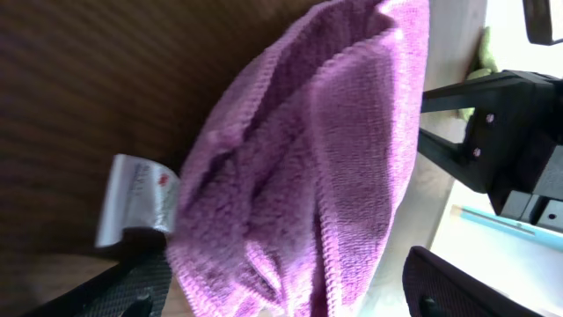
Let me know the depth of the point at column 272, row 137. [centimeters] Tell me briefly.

Approximately 9.3 cm.

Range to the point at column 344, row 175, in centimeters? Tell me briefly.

Somewhere near 9.8 cm.

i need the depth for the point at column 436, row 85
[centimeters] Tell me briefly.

That's 36.8 cm.

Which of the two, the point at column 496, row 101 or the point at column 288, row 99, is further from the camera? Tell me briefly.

The more distant is the point at column 496, row 101.

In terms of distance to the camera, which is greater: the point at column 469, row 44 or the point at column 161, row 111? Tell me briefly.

The point at column 469, row 44 is deeper.

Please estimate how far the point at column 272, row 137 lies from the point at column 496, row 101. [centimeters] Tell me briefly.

Just about 13.9 cm.

